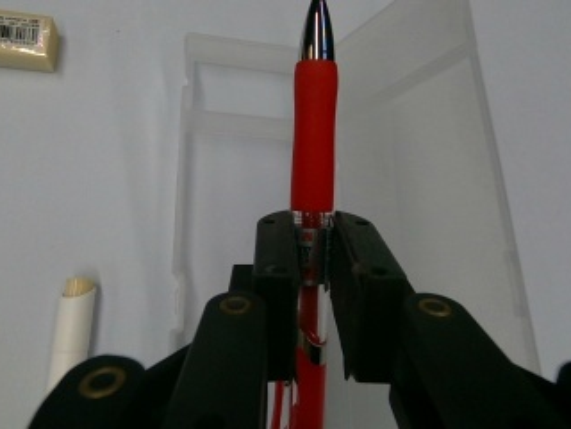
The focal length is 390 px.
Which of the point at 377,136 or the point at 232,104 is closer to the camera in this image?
the point at 377,136

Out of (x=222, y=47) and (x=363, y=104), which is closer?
(x=363, y=104)

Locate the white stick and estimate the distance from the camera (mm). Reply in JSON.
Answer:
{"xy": [75, 329], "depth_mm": 147}

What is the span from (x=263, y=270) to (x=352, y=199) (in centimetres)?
12.4

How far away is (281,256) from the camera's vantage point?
7.6cm

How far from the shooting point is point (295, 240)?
0.084 metres

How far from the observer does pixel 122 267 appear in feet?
0.548

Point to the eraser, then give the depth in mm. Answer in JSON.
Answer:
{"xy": [15, 36], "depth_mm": 168}

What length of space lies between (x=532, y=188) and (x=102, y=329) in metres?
0.251

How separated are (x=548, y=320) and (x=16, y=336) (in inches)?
10.30

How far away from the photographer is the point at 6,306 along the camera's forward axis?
151 mm

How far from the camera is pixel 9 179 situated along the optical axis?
0.164 meters

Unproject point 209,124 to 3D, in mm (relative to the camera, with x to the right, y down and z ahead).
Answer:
(-39, -46, 196)

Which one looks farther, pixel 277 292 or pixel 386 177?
pixel 386 177

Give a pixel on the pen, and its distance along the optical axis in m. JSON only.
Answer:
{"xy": [314, 145], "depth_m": 0.092}

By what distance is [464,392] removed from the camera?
0.162ft

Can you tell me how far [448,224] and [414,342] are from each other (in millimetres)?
86

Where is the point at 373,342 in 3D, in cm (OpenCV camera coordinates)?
(1.6, 2.3, 7.0)

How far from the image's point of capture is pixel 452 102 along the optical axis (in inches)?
5.56

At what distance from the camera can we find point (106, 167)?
0.579 feet

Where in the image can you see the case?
(432, 199)
